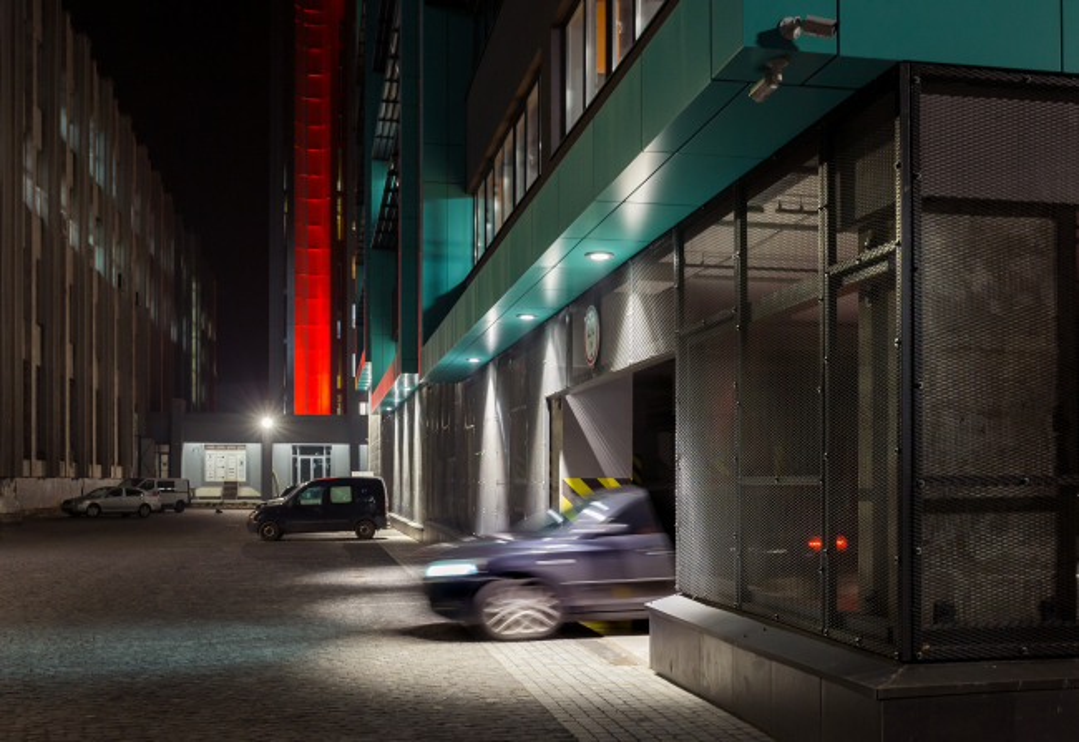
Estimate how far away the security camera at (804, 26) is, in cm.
598.8
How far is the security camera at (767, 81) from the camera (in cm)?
637.9
